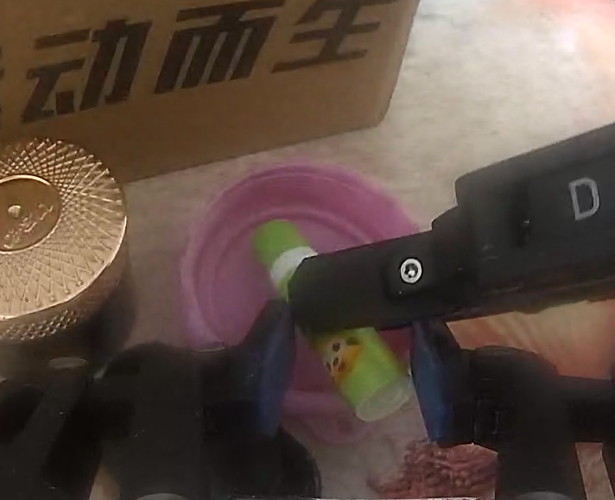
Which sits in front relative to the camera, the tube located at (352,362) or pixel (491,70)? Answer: The tube located at (352,362).
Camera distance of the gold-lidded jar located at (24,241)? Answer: 145 mm.
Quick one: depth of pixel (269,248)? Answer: 177 mm.
